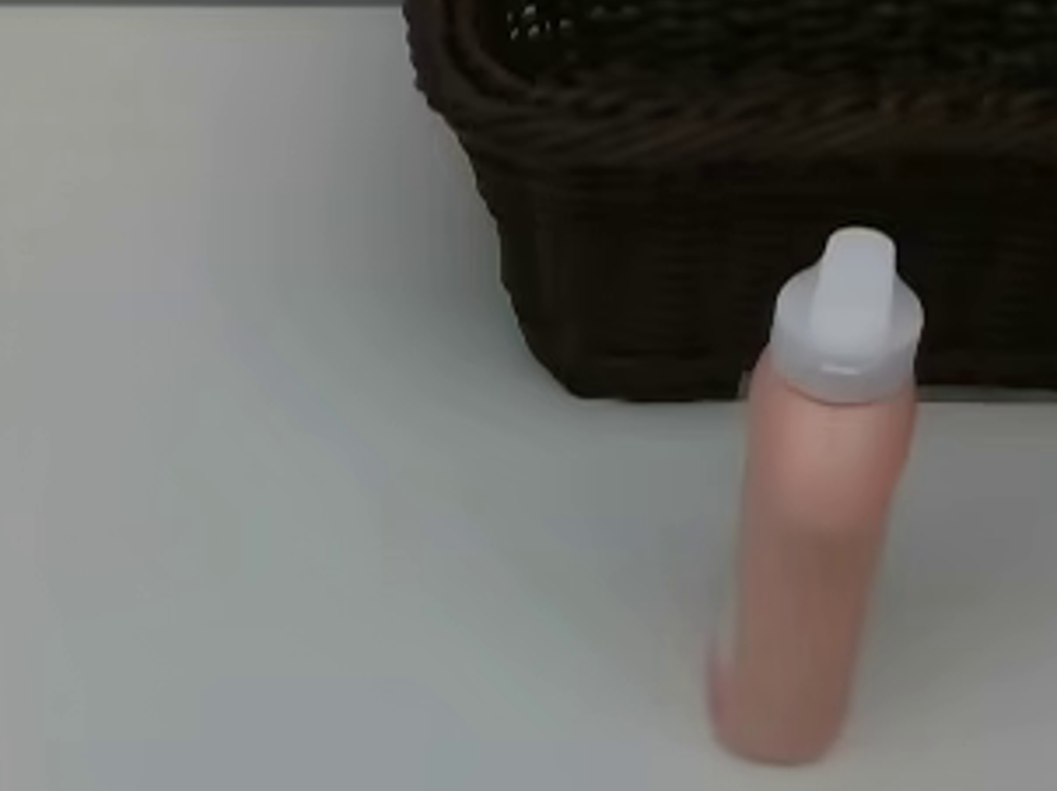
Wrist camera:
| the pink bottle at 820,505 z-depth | 40.7 cm |
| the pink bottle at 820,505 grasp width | 2.8 cm |
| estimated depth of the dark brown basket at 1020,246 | 49.5 cm |
